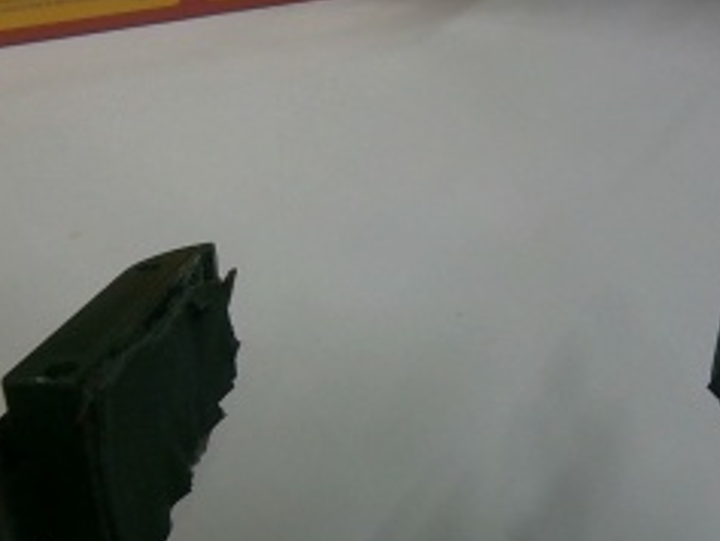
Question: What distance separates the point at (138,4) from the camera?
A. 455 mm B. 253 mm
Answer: B

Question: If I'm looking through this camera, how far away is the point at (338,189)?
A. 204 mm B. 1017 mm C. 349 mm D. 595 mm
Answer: A

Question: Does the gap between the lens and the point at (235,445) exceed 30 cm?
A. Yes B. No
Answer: B

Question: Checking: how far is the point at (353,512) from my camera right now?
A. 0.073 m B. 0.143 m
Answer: B

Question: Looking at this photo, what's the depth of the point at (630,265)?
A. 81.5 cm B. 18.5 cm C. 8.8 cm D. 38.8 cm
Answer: B

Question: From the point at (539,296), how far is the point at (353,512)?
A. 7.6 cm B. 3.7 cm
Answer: A

